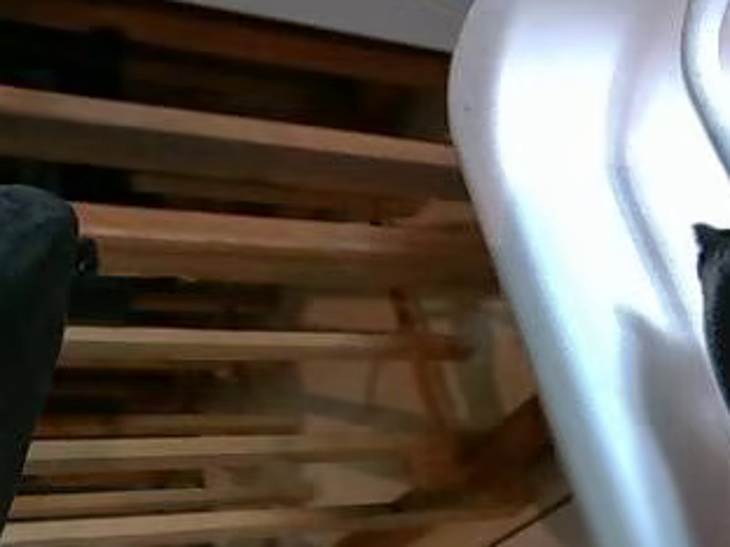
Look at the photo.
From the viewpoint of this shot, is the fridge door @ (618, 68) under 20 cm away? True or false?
true
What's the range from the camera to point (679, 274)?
Approximately 13.1 cm.
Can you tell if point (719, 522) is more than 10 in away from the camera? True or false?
false
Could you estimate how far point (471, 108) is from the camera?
14.1 cm.
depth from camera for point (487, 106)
Around 13.8 cm.
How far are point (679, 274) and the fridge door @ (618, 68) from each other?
3.2 cm
